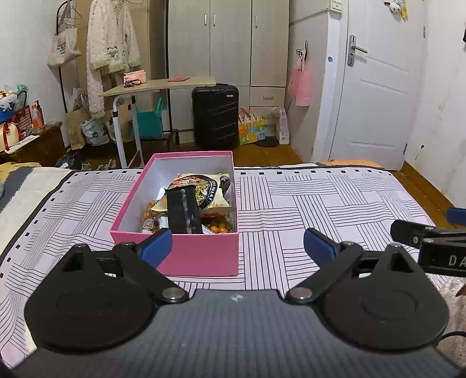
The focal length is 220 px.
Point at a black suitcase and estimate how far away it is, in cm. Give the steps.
Position in the image: (215, 105)
Opposite edges: (193, 117), (238, 116)
Size in pixels = sqrt((238 - 193)**2 + (117 - 116)**2) = 45 px
Physical size ~ 34.6 cm
Depth = focal length * physical size / size in pixels = 220 * 34.6 / 45 = 169.2 cm
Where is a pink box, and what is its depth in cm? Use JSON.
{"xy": [194, 255], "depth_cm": 31.1}
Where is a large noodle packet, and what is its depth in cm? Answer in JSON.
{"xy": [211, 187], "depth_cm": 40.8}
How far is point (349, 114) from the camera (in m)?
1.322
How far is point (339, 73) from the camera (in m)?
1.173
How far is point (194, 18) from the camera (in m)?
1.322
